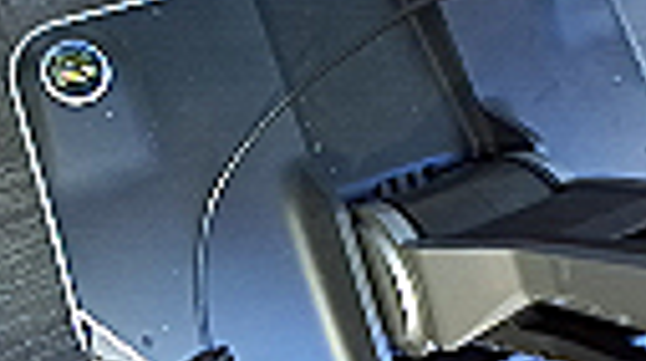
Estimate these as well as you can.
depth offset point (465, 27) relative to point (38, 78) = 137 millimeters
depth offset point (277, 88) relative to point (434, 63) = -83 millimeters
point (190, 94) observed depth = 399 millimeters
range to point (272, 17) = 480 millimeters
